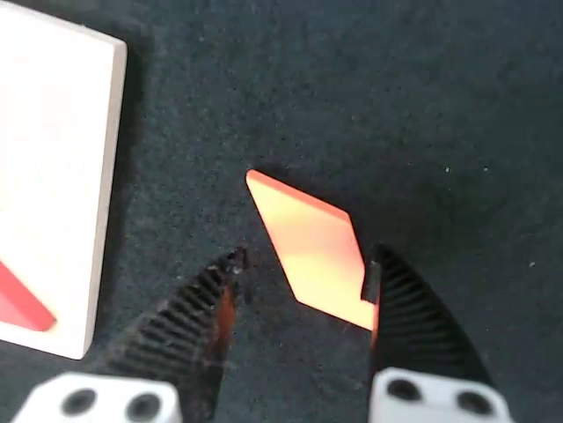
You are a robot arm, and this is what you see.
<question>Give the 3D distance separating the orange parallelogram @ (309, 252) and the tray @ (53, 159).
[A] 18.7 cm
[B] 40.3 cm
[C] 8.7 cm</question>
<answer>[C] 8.7 cm</answer>
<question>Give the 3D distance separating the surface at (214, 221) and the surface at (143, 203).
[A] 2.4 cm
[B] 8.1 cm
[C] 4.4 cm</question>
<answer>[A] 2.4 cm</answer>
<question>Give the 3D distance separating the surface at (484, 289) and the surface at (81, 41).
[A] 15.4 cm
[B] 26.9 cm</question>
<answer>[A] 15.4 cm</answer>
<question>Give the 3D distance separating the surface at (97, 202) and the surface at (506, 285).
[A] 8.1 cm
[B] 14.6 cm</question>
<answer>[B] 14.6 cm</answer>
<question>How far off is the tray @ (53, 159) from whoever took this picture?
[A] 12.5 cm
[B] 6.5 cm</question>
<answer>[A] 12.5 cm</answer>
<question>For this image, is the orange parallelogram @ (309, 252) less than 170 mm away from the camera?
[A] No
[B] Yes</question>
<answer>[B] Yes</answer>
